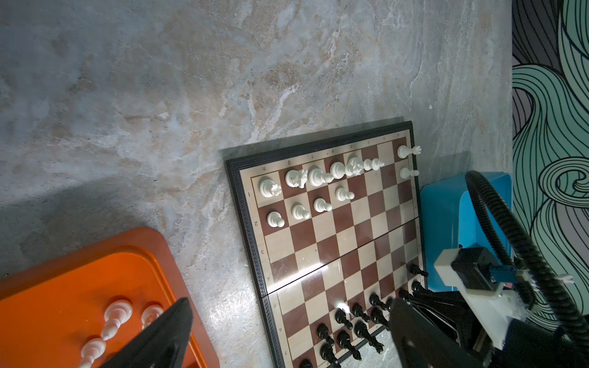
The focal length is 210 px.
- the surface at column 421, row 186 depth estimate: 14.4 in
- the surface at column 66, row 58 vs the surface at column 340, row 109 closest: The surface at column 66, row 58
- the surface at column 242, row 146 depth (from camera): 9.0 in
- shallower of the surface at column 92, row 137 and the surface at column 235, row 36: The surface at column 92, row 137
- distance the surface at column 243, row 148 to the surface at column 421, row 186: 12.4 in
- camera range to the surface at column 243, row 148: 9.0 in
